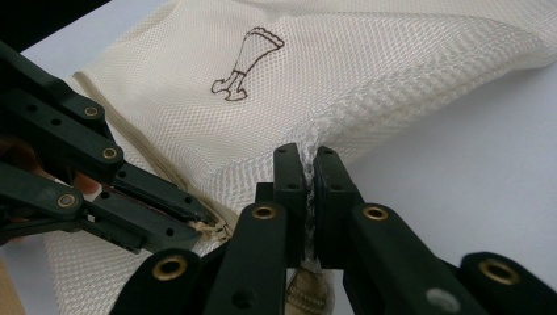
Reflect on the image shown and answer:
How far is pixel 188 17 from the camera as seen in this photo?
1.091 feet

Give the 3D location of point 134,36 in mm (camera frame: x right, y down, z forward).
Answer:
(-177, -150, 350)

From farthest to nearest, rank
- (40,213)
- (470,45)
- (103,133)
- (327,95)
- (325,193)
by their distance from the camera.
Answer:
(327,95) → (470,45) → (103,133) → (40,213) → (325,193)

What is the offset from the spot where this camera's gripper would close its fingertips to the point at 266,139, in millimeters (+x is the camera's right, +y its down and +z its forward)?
(-18, -20, 105)

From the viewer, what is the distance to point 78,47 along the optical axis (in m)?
0.383

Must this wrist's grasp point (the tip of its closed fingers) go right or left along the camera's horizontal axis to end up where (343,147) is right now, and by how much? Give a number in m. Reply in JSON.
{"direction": "right", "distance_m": 0.025}

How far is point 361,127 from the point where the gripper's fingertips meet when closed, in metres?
0.047

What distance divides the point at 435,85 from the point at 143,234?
145 mm

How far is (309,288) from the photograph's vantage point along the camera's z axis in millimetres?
90

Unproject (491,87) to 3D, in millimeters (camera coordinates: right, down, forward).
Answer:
(147, -48, 195)

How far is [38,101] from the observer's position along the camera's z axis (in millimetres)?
122

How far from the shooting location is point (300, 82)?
233 mm

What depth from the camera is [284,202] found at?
80 mm

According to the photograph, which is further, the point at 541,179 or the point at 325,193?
the point at 541,179

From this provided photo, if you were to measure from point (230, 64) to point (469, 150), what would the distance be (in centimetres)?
20.8

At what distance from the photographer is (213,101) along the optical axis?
0.250 m

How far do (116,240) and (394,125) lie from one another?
143mm

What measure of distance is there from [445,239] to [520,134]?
8.5 cm

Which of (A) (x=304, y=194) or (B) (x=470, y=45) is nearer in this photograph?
(A) (x=304, y=194)

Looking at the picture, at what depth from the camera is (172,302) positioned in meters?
0.048

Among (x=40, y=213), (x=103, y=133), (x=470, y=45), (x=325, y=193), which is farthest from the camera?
(x=470, y=45)

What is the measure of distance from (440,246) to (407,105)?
73mm

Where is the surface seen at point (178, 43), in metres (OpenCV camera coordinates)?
(-0.111, -0.126, 0.317)

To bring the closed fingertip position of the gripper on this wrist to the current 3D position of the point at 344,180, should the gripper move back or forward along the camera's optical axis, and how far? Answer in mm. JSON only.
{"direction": "back", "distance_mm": 29}

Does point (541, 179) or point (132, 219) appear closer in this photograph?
point (132, 219)

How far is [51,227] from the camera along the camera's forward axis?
0.108m

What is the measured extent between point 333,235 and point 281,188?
0.064 feet
